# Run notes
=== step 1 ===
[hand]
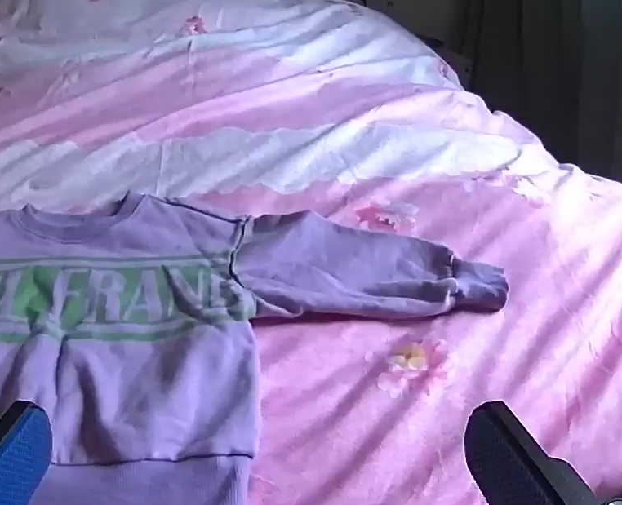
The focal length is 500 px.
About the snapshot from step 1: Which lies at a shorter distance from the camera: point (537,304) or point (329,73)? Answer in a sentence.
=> The closer one is point (537,304).
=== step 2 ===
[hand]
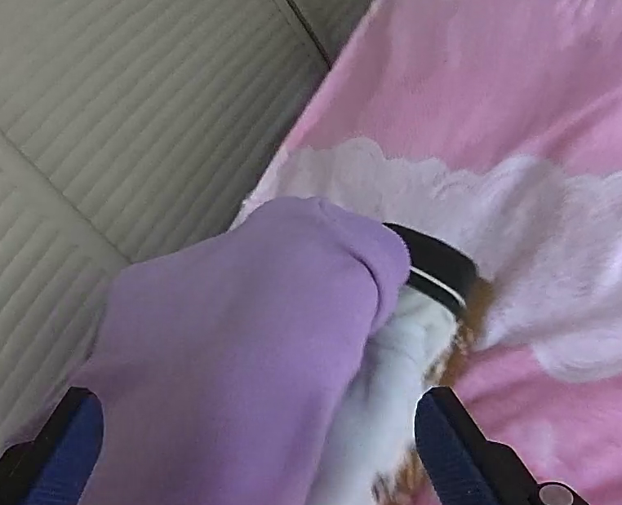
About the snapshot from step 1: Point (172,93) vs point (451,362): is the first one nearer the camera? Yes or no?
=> no
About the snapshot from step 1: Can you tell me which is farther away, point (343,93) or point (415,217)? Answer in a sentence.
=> Point (343,93) is further.
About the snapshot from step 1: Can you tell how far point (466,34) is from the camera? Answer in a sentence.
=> It's about 2.347 m away.
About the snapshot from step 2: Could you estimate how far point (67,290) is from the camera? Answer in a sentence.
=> It's about 0.889 m away.
